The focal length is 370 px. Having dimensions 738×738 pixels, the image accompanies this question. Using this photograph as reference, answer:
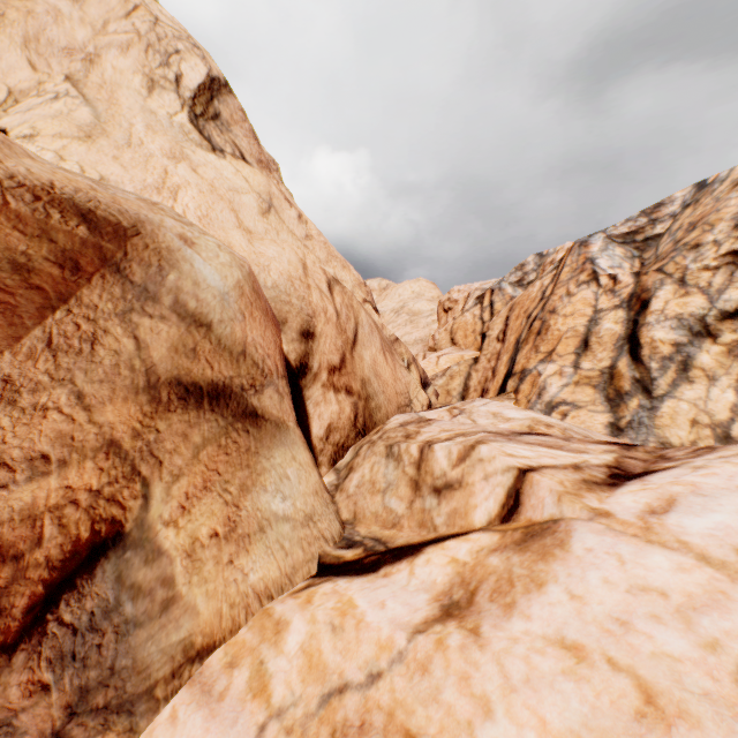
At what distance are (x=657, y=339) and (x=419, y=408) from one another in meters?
8.13

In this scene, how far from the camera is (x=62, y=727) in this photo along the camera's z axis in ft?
8.34

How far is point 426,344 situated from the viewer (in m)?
40.4

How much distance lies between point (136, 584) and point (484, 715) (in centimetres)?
277

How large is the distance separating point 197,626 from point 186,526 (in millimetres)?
859

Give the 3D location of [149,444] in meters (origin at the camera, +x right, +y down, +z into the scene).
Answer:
(-2.20, 0.76, 3.69)

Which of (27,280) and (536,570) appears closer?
(536,570)

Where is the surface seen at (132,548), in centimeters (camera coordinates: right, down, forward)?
(-201, 152, 314)

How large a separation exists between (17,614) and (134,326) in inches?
103

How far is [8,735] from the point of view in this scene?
234 centimetres

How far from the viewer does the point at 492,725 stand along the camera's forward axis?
2.00m

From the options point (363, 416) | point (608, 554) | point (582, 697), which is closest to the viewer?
point (582, 697)

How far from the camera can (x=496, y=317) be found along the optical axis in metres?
26.0

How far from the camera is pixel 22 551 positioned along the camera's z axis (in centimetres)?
260

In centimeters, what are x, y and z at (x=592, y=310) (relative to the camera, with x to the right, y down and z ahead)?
(892, -233, 1476)

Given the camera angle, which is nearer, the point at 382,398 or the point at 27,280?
the point at 27,280

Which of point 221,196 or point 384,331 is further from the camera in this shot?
point 384,331

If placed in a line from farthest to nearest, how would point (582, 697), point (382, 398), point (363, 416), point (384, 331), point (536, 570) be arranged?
1. point (384, 331)
2. point (382, 398)
3. point (363, 416)
4. point (536, 570)
5. point (582, 697)

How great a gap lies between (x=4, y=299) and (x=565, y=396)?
14957mm

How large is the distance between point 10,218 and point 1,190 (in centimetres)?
23

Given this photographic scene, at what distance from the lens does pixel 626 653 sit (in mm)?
1994

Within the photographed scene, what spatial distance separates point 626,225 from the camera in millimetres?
17875

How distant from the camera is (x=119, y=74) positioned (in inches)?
329
